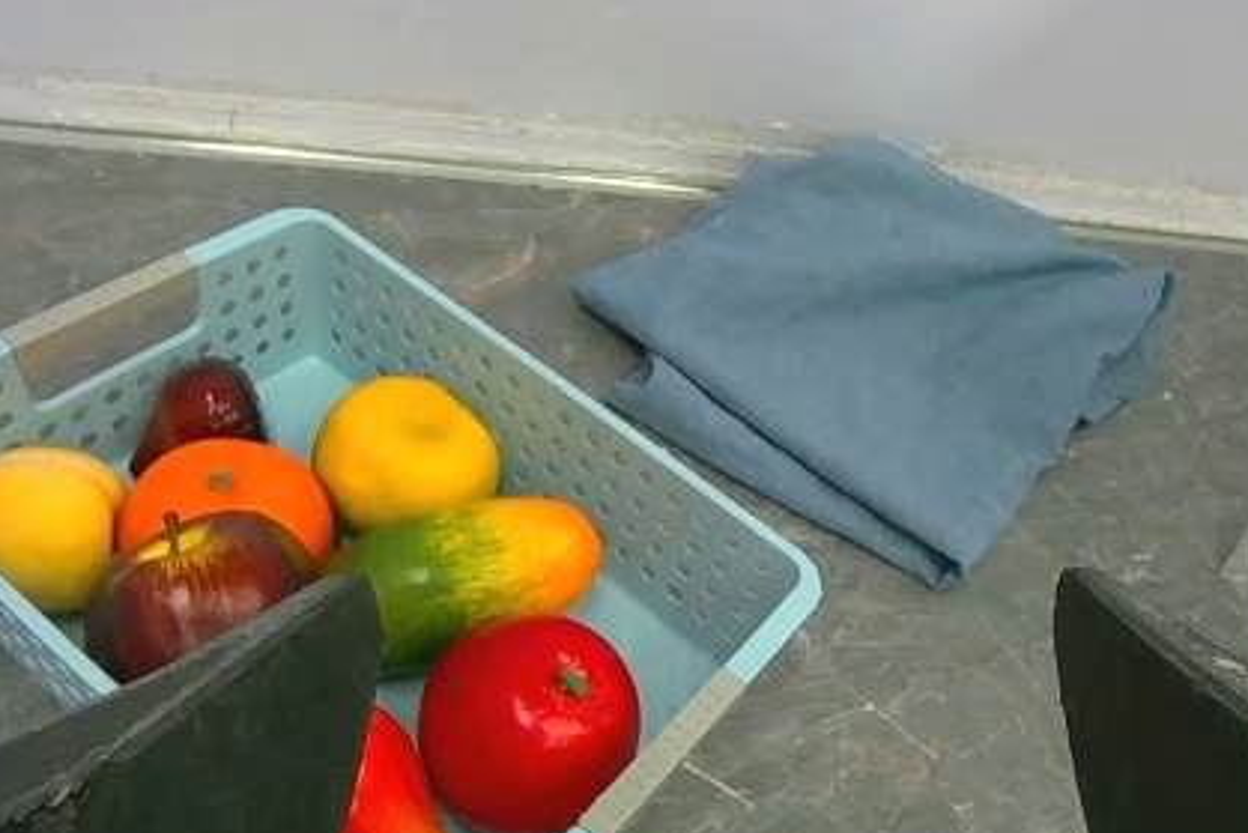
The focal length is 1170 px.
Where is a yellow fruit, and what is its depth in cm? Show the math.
Pixel: (401, 449)
Opposite edges: (314, 469), (482, 424)
Apparent size = sqrt((482 - 314)**2 + (469 - 424)**2) = 174 px
Real size ~ 6.9 cm
Depth = focal length * real size / apparent size = 1170 * 6.9 / 174 = 46.4 cm
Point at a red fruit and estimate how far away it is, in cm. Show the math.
Pixel: (526, 709)
Opposite edges: (448, 807), (599, 638)
Apparent size = sqrt((599 - 448)**2 + (807 - 638)**2) = 227 px
Real size ~ 7.6 cm
Depth = focal length * real size / apparent size = 1170 * 7.6 / 227 = 39.2 cm
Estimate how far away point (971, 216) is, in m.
0.717
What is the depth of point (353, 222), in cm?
64.9
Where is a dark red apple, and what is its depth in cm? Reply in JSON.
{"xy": [204, 580], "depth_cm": 36.4}
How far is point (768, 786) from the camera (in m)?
0.473
